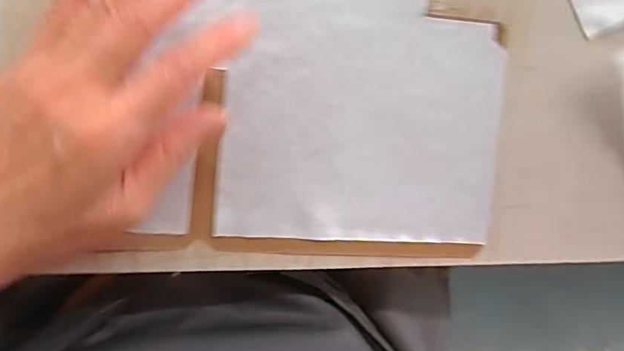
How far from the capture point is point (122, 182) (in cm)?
20.3

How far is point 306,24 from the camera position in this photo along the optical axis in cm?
26.4

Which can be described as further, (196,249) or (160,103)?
(196,249)

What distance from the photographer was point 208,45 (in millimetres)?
195

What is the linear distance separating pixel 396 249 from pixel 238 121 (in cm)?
12.4

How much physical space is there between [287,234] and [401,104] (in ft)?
0.332

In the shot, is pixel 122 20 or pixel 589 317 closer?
pixel 122 20

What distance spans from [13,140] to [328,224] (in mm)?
173

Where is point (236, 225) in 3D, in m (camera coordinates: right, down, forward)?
(-0.044, 0.028, 0.274)

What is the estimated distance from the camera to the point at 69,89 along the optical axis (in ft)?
0.571

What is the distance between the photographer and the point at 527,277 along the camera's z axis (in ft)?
5.413

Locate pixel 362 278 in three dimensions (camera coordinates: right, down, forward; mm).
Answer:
(38, 81, 409)

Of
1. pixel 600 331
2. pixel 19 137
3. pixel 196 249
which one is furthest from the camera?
pixel 600 331

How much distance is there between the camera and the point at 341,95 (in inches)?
10.94

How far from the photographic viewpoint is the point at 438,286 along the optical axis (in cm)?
47.6

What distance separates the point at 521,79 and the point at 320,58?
125mm

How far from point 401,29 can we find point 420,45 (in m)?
0.015

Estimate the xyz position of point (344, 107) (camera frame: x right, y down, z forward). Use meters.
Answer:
(0.017, -0.040, 0.280)

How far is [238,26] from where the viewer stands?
20.7 cm

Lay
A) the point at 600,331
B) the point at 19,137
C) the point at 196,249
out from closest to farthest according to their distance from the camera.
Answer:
the point at 19,137, the point at 196,249, the point at 600,331

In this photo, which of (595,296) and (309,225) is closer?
(309,225)

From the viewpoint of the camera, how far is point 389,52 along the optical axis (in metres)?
0.282

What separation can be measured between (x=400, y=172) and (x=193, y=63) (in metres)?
0.152
